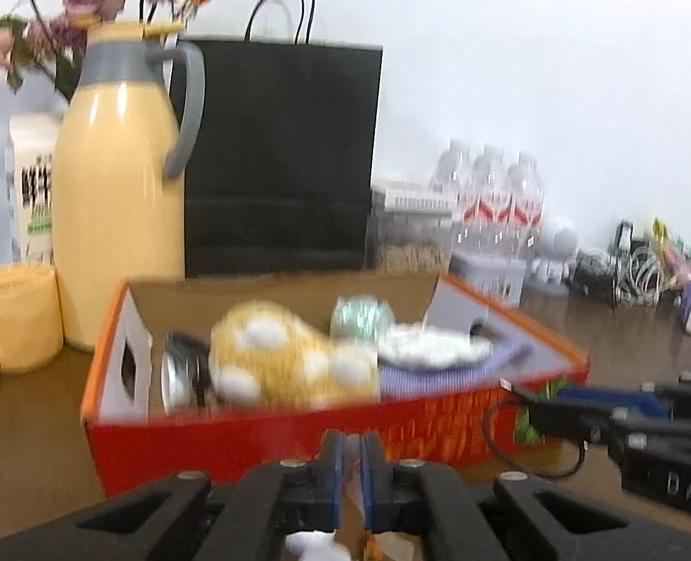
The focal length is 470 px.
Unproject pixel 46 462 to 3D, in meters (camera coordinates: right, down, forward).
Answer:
(-0.202, 0.116, 0.249)

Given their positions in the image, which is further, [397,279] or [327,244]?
[327,244]

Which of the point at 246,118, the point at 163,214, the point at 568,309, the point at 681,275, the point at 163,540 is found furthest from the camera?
the point at 681,275

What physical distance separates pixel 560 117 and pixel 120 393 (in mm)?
794

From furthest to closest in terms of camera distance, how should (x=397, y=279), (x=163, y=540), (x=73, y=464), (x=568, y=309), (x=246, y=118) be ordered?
(x=568, y=309) → (x=246, y=118) → (x=397, y=279) → (x=73, y=464) → (x=163, y=540)

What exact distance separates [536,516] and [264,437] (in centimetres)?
17.4

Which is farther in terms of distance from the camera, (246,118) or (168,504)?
(246,118)

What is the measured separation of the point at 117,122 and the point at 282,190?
234mm

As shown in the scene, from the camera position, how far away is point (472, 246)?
70.8 cm

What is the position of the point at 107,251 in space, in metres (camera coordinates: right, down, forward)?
(-0.216, -0.030, 0.388)

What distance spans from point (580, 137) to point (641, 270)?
10.67 inches

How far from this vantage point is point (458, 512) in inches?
3.00

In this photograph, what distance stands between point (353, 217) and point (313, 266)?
8.0 cm

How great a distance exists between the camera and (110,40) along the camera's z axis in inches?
13.99

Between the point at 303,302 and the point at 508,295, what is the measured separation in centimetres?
33.7

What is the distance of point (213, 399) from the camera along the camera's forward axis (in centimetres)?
28.1

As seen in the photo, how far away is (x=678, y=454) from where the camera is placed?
0.122 meters

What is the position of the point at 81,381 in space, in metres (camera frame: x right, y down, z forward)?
(-0.229, 0.083, 0.353)

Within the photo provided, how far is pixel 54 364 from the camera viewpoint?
1.223 ft

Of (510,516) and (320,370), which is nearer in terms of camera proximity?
(510,516)

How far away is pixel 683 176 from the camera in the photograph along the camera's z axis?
0.840 meters

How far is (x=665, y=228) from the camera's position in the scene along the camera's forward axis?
0.821 meters

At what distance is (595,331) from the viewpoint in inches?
23.19
